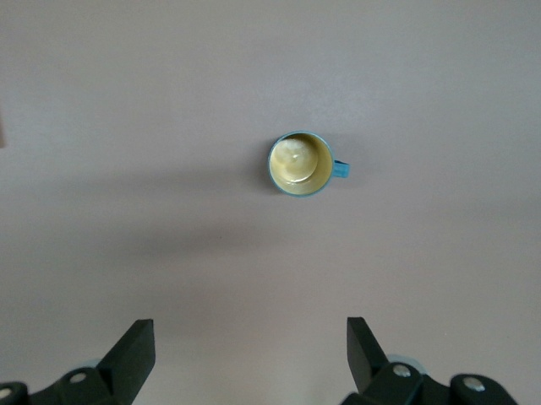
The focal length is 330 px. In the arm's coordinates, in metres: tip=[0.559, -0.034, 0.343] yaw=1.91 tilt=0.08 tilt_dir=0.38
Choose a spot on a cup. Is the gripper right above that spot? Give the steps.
Cup: at (303, 164)
Going straight down, the gripper lands at: (262, 197)
Offset right in the picture ≈ 0.061 m
Offset up in the picture ≈ 0.050 m
Picture right, in the arm's axes = (cos(yaw), sin(yaw)) = (cos(1.91), sin(1.91)) = (-0.333, 0.943)
Picture up, in the arm's axes = (-sin(yaw), cos(yaw)) = (-0.943, -0.333)
Move = offset right × picture right + offset up × picture up = 0.061 × (-0.333, 0.943) + 0.050 × (-0.943, -0.333) = (-0.067, 0.041) m
Goal = tip + move = (0.559, -0.034) + (-0.067, 0.041) = (0.492, 0.007) m
Distance to move = √((-0.067)² + 0.041²) = 0.079 m
Lined up (within 0.02 m)? 0.079 ≥ 0.02, so no
